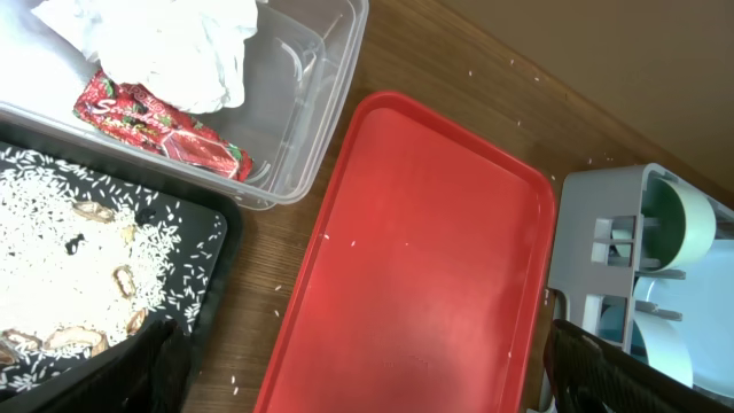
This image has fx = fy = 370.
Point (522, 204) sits 18.6 inches from the camera.
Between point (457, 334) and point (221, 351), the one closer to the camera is point (221, 351).
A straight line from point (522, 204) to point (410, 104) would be 7.8 inches long.
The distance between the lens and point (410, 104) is 15.9 inches.
